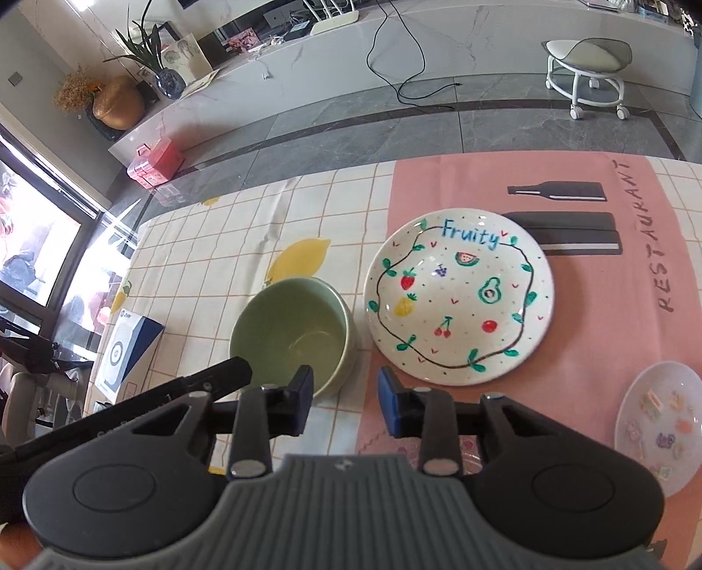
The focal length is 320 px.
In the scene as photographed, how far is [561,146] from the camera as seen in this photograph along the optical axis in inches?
27.18

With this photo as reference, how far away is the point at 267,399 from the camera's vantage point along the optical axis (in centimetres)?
9.0

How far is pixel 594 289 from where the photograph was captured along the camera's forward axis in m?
0.19

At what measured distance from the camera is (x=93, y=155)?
1544mm

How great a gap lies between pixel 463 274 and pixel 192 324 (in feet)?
0.90

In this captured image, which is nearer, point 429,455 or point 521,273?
point 429,455

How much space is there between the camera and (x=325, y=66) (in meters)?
1.04

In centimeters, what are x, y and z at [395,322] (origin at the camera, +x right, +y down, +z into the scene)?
(3.7, 2.0, 23.9)

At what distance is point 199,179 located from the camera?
131.6 cm

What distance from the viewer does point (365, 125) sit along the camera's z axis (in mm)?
1015

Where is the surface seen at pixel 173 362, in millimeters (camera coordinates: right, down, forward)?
(-187, 73, 319)

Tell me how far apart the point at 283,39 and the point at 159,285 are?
120.1 cm

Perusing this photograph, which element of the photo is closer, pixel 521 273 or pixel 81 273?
pixel 521 273

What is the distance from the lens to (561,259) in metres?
0.21

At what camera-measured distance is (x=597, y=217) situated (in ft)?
0.69

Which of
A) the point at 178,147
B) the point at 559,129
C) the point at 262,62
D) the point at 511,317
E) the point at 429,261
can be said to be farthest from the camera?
the point at 178,147

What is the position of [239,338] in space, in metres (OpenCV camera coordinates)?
(-0.074, 0.030, 0.223)

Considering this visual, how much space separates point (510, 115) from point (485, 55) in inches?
11.97

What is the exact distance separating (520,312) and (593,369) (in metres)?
0.07

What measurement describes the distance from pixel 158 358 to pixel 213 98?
1.37m

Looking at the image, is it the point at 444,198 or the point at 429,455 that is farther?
the point at 444,198

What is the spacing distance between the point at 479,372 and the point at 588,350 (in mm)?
83

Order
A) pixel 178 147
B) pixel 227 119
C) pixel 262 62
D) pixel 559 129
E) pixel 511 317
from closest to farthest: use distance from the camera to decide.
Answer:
pixel 511 317 < pixel 559 129 < pixel 262 62 < pixel 227 119 < pixel 178 147
